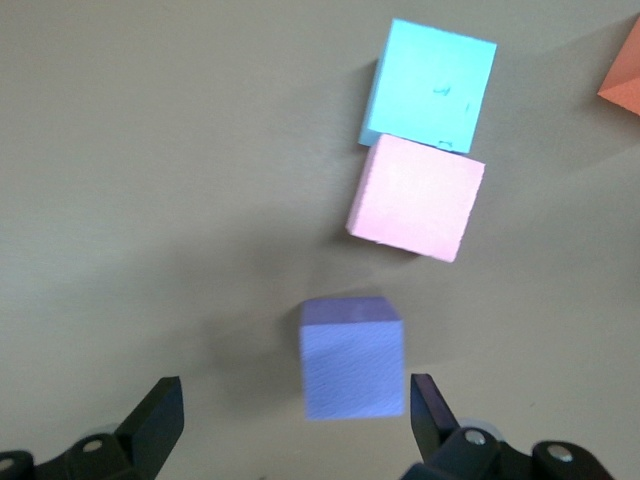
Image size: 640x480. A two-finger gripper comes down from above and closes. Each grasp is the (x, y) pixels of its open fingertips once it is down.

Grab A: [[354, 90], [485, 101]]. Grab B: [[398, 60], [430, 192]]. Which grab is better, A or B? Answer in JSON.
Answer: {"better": "A", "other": "too_narrow"}

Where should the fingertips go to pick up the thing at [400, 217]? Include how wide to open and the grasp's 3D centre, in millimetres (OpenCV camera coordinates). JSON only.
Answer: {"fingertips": [[343, 145], [480, 133]], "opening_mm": 89, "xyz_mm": [58, -66, 249]}

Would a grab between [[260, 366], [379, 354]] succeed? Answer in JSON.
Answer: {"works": false, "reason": "finger_hits_object"}

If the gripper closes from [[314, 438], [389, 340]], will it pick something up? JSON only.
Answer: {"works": false, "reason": "finger_hits_object"}

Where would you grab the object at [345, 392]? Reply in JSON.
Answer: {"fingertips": [[289, 355], [409, 348]]}

